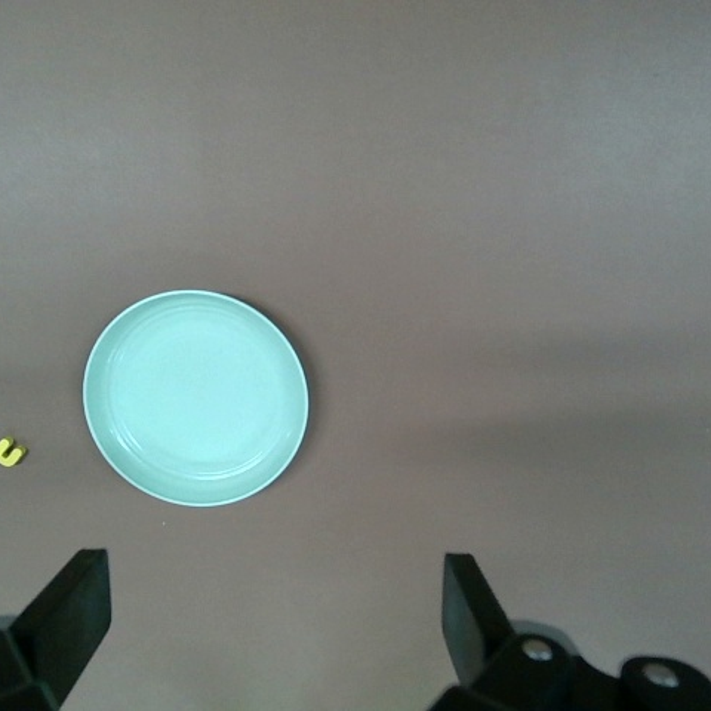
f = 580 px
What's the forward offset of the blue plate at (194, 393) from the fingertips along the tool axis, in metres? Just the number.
0.361
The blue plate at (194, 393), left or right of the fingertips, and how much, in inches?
left by 3.9
